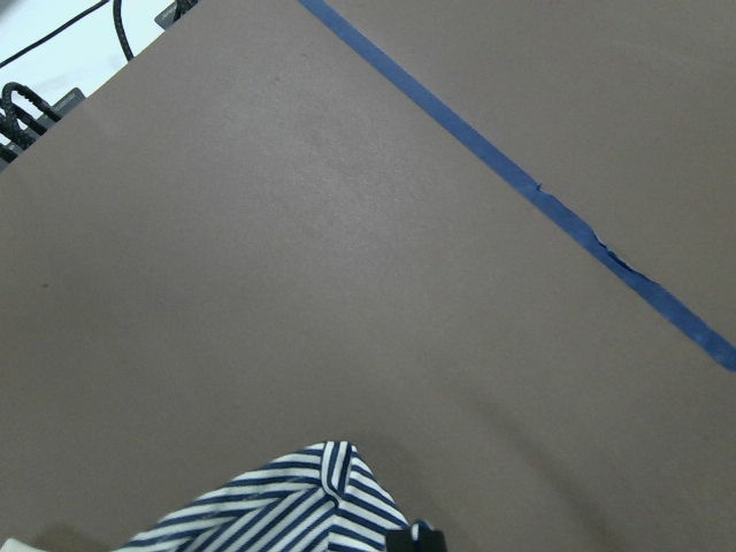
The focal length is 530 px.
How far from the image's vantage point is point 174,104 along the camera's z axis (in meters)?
0.306

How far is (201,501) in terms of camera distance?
233mm

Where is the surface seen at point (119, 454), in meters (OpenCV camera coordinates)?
(-0.120, 0.087, 0.255)

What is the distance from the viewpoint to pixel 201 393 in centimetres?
25.8

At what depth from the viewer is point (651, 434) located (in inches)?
8.90

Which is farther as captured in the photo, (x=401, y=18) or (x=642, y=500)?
(x=401, y=18)

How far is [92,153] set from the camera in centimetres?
30.5

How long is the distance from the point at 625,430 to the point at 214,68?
286 millimetres

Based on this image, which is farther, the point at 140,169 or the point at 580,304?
the point at 140,169

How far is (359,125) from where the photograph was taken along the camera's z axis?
0.287 m

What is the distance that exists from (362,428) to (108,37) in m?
0.402

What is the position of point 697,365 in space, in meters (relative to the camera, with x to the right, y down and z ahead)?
(0.143, 0.040, 0.231)

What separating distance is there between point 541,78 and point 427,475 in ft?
0.680

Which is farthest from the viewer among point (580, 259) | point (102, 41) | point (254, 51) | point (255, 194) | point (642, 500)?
point (102, 41)

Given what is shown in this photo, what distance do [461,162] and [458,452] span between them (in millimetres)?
141

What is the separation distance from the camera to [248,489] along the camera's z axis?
0.764 feet

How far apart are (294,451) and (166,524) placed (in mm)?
62

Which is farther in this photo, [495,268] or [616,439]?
[495,268]

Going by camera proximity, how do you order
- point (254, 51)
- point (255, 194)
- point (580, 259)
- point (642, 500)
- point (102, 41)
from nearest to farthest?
point (642, 500)
point (580, 259)
point (255, 194)
point (254, 51)
point (102, 41)

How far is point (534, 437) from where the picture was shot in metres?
0.232

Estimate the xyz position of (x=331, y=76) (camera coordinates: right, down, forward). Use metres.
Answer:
(-0.021, -0.111, 0.298)

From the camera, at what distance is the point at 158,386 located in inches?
10.30

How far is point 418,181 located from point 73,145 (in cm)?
20.2
